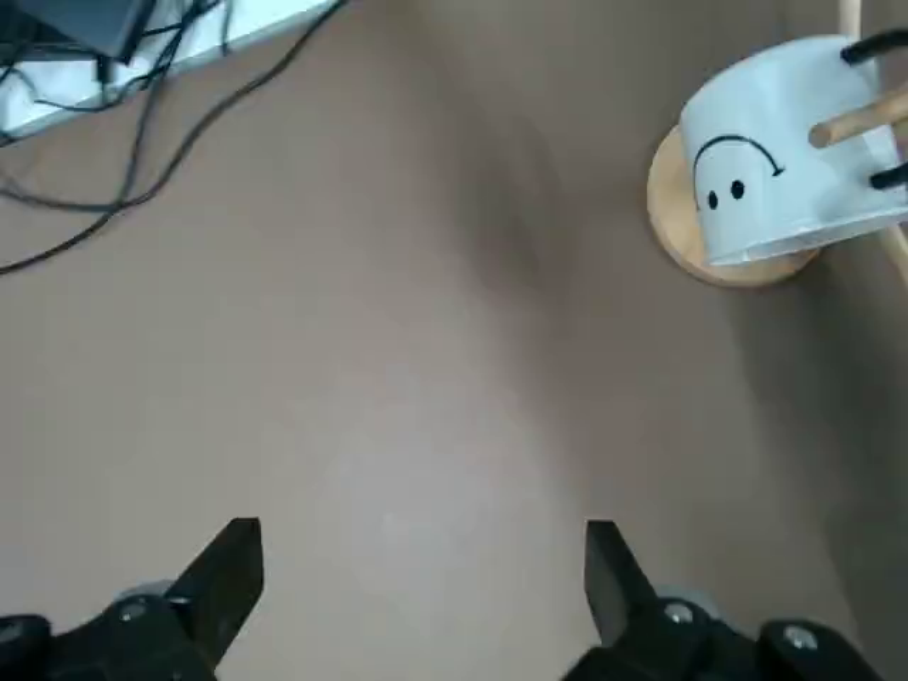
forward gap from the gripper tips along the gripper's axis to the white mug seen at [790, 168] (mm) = 110
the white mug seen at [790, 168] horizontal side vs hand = right
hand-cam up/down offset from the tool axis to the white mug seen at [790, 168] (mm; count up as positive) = +120
